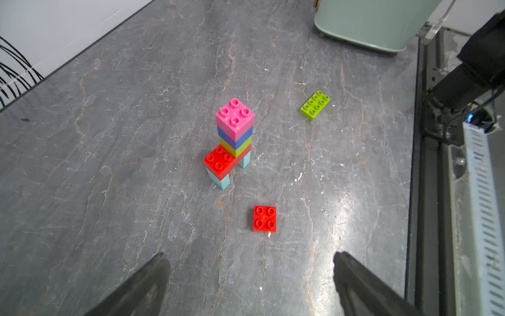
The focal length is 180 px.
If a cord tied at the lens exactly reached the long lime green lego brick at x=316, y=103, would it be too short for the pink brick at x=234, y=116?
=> No.
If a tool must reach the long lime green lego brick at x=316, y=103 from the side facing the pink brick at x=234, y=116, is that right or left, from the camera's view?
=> Left.
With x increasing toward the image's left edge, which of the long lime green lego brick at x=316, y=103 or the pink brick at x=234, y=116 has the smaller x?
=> The long lime green lego brick.
